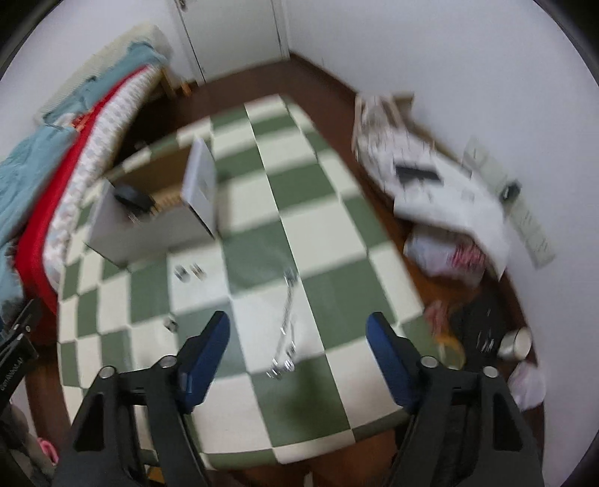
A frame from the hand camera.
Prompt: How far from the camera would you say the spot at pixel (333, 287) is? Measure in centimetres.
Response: 22.0 centimetres

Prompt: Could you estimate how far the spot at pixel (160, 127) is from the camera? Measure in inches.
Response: 50.4 inches

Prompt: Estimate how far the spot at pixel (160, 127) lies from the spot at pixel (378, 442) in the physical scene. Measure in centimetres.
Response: 206.4 centimetres

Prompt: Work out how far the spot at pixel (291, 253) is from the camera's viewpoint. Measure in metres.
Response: 0.241 metres

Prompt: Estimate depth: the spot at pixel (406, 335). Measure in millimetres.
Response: 191 millimetres

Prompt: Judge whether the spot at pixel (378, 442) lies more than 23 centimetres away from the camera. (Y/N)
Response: Y

